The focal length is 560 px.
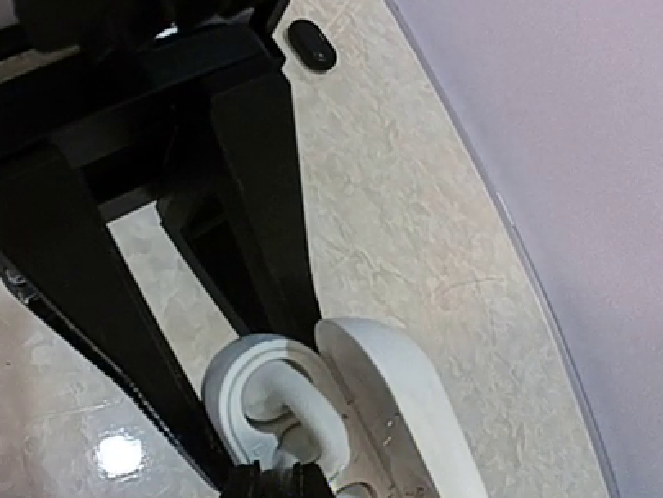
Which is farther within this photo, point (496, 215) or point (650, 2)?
point (496, 215)

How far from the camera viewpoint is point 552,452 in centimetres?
52.6

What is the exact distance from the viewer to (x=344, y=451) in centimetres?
9.6

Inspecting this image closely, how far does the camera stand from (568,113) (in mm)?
581

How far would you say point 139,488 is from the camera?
0.324 metres

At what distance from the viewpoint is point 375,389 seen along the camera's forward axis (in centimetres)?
9.5

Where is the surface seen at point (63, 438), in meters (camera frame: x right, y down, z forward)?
(-0.166, 0.123, 0.312)

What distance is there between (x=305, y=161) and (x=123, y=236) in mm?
191

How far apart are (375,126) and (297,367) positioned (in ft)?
1.666

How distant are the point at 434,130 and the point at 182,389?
578mm

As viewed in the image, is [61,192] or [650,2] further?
[650,2]

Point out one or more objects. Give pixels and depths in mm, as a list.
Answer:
- table (118,452): 327 mm

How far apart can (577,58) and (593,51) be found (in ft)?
0.075

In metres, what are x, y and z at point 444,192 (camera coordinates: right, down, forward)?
(0.123, -0.060, 0.596)

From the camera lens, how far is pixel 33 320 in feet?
1.083

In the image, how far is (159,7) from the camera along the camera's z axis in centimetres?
6.4

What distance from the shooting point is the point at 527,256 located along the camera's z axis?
64.7 cm
